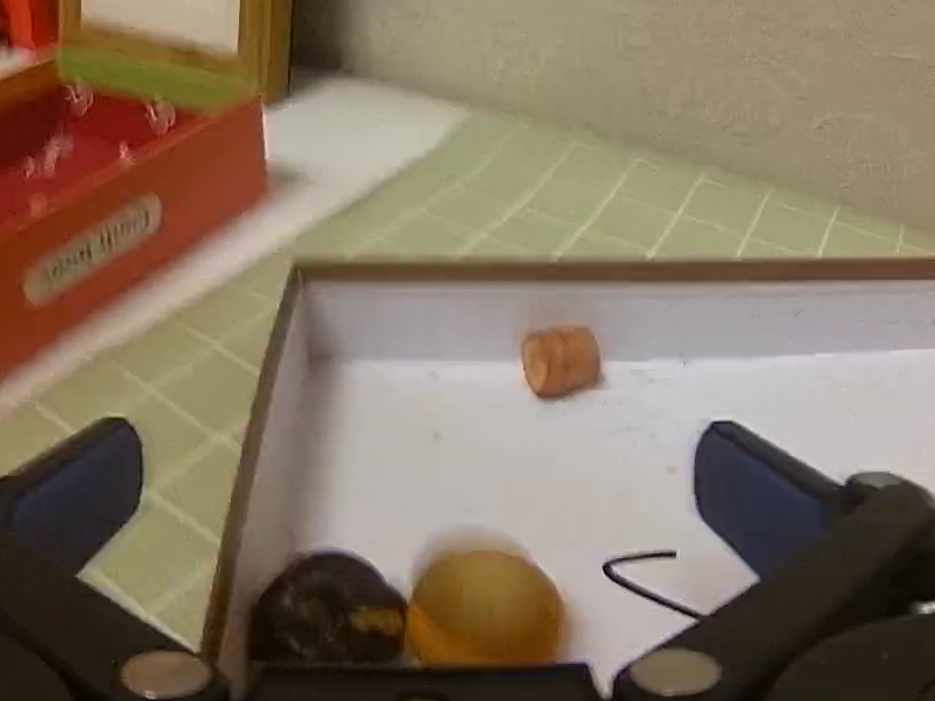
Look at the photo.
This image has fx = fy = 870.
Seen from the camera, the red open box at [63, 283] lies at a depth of 13.1 in.
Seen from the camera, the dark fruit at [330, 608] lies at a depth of 7.9 in.
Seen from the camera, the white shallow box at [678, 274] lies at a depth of 12.3 in.
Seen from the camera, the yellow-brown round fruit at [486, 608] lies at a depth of 7.6 in.
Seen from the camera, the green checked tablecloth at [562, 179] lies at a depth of 18.2 in.
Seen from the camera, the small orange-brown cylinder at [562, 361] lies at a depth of 12.0 in.
